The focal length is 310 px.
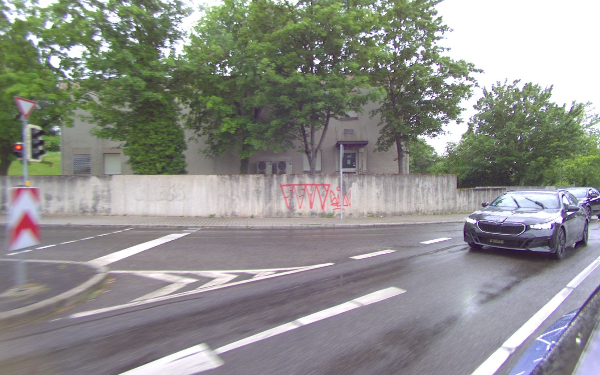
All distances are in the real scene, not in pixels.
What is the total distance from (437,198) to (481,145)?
22355mm

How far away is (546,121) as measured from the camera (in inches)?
1195

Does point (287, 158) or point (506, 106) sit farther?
point (506, 106)

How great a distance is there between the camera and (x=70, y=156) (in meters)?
22.8

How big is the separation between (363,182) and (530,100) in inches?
1043

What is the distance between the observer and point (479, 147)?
33489mm

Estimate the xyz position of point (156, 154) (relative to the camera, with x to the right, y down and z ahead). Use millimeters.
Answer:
(-6753, -1482, 14636)

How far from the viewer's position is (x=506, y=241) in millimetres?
7179

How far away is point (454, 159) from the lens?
4254cm

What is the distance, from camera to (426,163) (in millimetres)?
45235

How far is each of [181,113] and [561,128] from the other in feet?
118

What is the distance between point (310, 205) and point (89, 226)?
876cm

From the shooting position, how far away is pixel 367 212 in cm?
1528

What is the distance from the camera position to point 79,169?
22737 mm

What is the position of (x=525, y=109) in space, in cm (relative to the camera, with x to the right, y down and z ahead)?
(2417, -803, 3395)

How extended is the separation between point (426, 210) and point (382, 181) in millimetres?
3314

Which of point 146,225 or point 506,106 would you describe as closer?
point 146,225

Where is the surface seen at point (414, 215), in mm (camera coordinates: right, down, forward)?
(5759, 1364, 15870)

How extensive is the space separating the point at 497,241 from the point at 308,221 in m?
7.22

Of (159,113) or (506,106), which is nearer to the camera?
(159,113)

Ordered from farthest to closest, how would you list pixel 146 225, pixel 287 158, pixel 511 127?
1. pixel 511 127
2. pixel 287 158
3. pixel 146 225

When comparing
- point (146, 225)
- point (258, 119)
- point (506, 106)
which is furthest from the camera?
point (506, 106)

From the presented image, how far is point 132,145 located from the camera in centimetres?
1450
